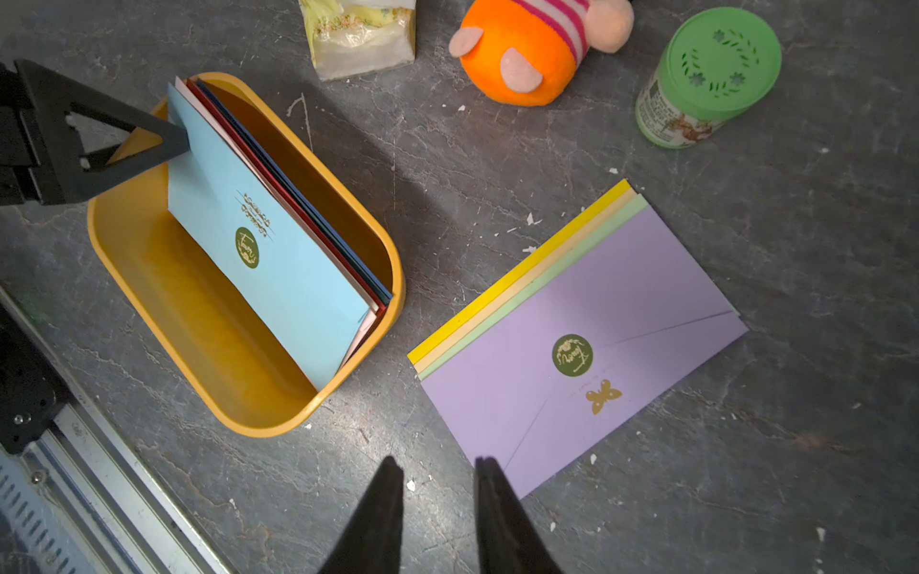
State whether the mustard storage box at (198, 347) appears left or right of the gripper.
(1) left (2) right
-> (1)
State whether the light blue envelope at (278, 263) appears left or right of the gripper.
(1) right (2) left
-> (2)
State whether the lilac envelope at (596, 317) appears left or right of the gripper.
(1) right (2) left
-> (1)
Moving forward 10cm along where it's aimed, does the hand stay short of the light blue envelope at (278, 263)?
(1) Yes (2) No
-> (1)
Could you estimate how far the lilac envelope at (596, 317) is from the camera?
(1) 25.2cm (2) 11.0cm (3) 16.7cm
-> (1)
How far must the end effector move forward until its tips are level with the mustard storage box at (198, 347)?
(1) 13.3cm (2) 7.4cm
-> (1)
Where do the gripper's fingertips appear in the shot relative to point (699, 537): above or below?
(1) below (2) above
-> (2)
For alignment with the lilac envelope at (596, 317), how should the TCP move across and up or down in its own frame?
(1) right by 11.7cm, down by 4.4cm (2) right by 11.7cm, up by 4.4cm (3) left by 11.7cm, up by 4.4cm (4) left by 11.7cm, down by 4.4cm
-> (1)
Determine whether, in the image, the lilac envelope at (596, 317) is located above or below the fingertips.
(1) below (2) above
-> (2)
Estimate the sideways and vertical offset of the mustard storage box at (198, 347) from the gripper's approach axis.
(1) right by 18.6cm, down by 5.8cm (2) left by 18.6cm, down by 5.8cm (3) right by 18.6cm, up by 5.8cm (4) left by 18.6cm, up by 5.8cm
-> (2)
